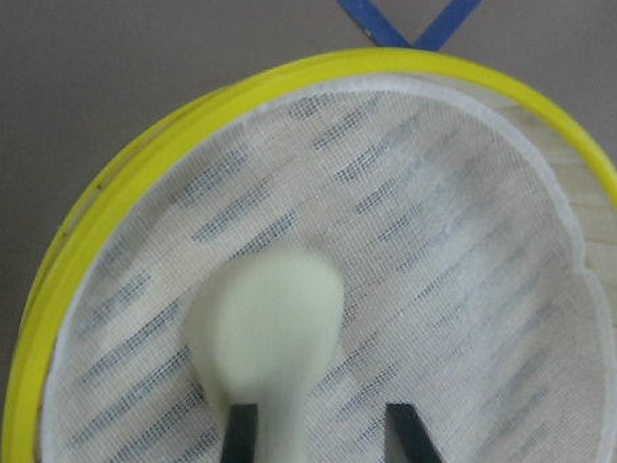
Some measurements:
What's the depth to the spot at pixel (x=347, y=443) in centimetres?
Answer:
It's 22.9 cm away.
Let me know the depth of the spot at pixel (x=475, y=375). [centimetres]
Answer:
Its depth is about 24.8 cm.
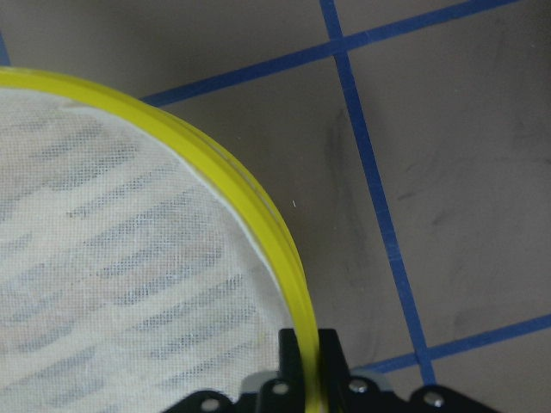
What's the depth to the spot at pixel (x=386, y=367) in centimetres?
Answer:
It's 30.0 cm away.
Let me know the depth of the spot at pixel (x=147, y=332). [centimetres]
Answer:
Its depth is about 17.2 cm.
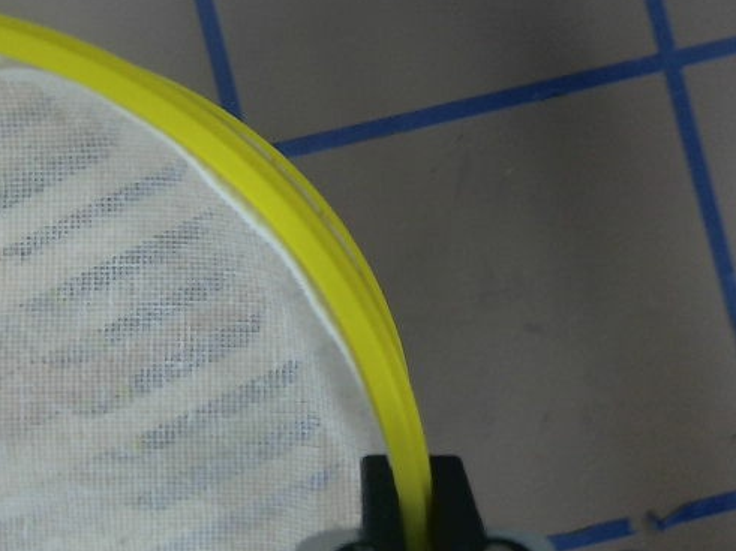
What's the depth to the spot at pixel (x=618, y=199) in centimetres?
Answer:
It's 36.9 cm away.
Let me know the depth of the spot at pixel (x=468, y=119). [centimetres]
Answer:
Its depth is about 36.9 cm.
